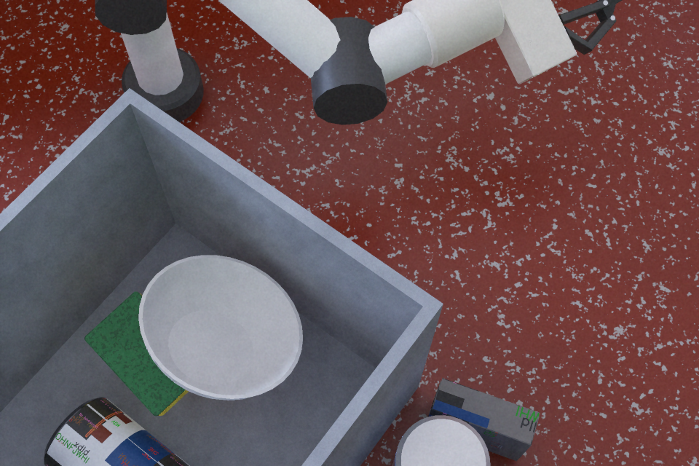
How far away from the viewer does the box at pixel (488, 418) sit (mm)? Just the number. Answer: 753
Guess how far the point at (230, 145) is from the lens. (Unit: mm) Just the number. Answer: 941
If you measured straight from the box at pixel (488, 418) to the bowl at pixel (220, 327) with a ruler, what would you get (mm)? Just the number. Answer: 239
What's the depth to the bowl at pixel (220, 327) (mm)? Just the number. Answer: 767
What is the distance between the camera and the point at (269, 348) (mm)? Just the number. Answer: 759
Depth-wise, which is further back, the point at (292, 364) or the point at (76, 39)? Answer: point at (76, 39)
